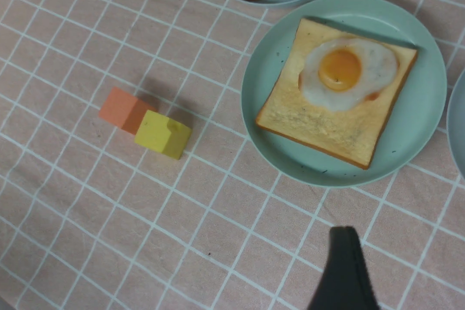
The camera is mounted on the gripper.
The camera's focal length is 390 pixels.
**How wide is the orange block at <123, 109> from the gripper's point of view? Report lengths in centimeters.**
4.2 cm.

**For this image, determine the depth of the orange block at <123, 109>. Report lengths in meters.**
0.393 m.

